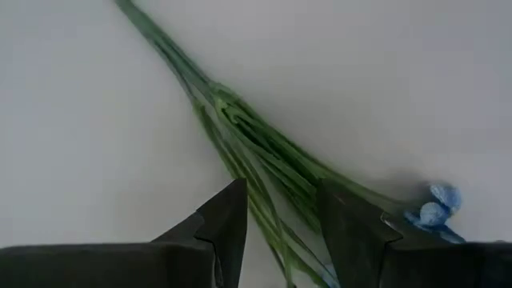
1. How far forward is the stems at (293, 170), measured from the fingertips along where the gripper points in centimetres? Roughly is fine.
1 cm
